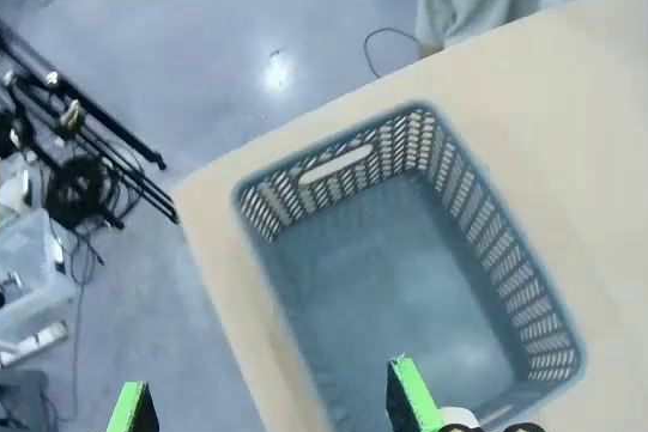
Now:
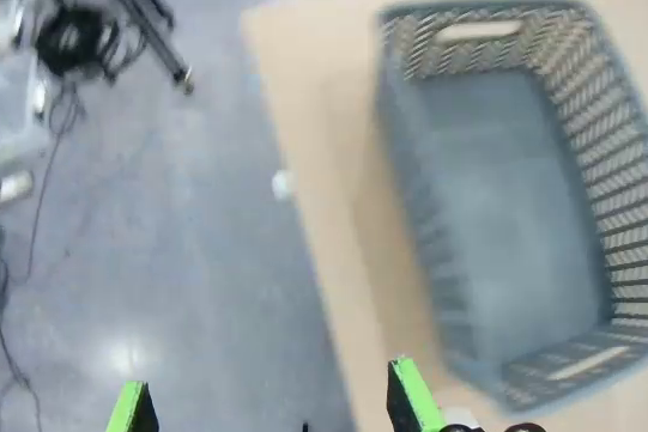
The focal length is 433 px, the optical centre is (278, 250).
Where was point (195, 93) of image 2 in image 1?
hidden
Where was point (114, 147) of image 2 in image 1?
[132, 288]
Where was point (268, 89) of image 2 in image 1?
[196, 252]
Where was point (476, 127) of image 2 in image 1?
[364, 241]
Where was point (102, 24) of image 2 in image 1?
[101, 176]
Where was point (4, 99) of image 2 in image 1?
[26, 256]
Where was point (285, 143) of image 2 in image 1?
[214, 293]
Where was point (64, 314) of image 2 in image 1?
out of view
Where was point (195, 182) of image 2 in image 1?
[208, 308]
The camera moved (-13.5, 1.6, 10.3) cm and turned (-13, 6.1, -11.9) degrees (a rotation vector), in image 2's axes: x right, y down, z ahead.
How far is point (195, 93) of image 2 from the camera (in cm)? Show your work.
Same point in image 1: hidden, so can't triangulate
Estimated depth ≈ 135.8 cm
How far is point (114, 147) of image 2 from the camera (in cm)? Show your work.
Same point in image 1: (132, 288)
Lens distortion: too large to triangulate
Estimated depth ≈ 135.6 cm
